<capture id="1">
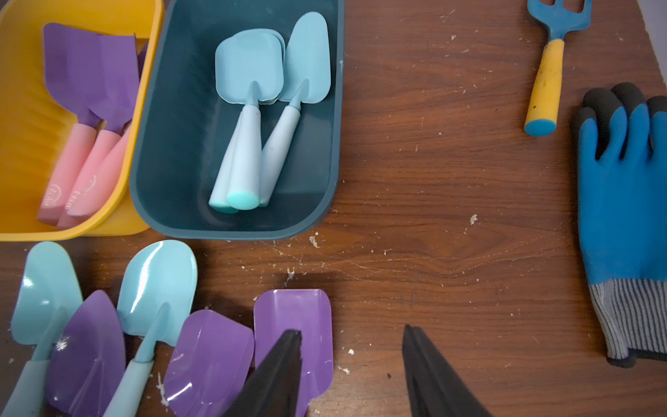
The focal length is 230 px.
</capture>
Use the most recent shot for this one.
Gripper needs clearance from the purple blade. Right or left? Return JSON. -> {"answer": "right"}
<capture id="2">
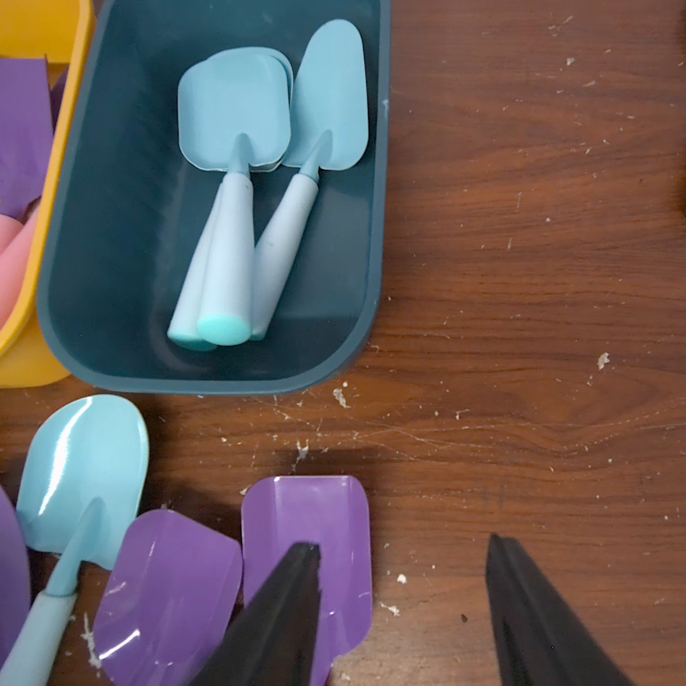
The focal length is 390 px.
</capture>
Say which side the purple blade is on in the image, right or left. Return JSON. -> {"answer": "left"}
